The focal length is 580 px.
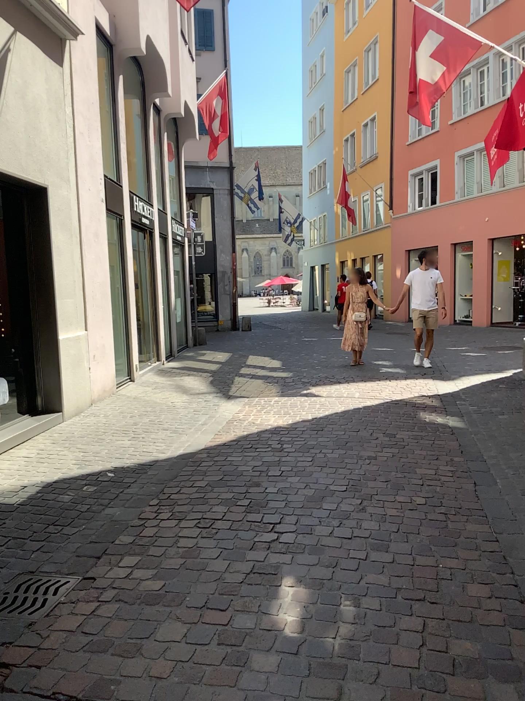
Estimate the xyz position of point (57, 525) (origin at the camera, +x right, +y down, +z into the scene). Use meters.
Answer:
(-1.21, 1.04, 3.42)

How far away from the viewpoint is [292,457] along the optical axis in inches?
179

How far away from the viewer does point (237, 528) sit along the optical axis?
327cm

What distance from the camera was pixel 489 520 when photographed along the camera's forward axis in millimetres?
3338

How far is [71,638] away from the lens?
7.57 feet

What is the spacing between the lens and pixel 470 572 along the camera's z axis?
2.74 meters

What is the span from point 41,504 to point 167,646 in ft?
6.08

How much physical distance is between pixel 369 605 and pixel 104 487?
2.20 m

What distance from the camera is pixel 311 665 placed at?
208 cm

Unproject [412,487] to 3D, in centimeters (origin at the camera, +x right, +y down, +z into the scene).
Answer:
(98, 91, 384)

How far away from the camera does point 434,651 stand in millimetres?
2152

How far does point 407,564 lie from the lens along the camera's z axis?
2814mm

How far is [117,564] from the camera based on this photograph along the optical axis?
2.91 m

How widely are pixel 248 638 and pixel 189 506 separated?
4.76ft

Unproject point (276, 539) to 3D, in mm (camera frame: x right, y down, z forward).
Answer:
(67, 1015, 3104)
